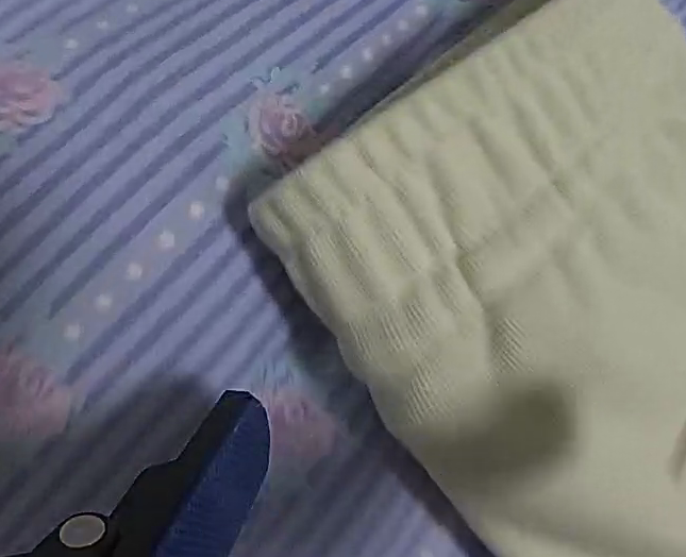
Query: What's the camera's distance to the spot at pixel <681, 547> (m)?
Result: 0.152 m
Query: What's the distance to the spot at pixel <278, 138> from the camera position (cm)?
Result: 15.3 cm
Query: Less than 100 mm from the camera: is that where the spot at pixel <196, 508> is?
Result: Yep
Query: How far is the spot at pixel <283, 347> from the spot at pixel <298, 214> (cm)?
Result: 3.2 cm
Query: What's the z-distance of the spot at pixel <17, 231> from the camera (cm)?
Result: 12.7 cm
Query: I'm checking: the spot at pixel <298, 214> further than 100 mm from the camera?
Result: Yep
